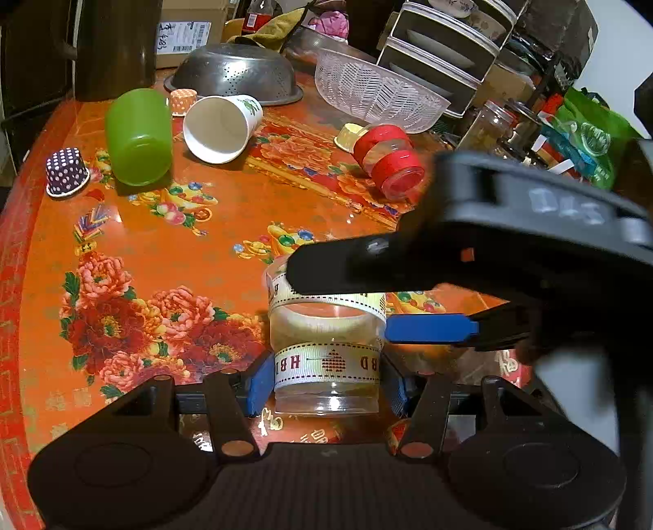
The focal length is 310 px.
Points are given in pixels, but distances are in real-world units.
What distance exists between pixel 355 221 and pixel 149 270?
0.625ft

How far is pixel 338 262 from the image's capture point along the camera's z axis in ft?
0.30

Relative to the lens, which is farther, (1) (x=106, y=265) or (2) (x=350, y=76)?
(2) (x=350, y=76)

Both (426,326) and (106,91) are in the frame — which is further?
(106,91)

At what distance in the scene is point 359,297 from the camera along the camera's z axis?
0.13 metres

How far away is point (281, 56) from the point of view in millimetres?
412

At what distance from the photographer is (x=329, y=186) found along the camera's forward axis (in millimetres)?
312

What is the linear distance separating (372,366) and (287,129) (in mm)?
352

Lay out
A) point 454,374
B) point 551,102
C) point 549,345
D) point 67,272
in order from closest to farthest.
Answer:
1. point 549,345
2. point 67,272
3. point 454,374
4. point 551,102

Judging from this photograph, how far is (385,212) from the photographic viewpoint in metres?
0.32

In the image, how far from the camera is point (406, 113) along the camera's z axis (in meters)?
0.39

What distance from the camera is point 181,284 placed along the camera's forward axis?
0.626 feet

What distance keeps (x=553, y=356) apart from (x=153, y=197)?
0.962 ft

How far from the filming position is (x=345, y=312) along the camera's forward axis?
0.426 feet

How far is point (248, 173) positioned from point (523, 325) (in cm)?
27.2

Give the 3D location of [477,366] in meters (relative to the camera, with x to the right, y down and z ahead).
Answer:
(0.130, 0.067, 0.231)

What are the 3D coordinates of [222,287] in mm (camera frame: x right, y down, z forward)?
(-71, -1, 200)

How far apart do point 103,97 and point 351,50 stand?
553mm

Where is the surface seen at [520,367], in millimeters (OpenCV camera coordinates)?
(190, 78, 247)

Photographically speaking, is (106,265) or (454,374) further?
(454,374)

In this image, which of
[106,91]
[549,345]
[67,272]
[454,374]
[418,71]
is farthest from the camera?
[418,71]

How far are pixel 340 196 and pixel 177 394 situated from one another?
26.3 cm

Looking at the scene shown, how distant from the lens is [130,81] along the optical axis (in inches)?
12.69
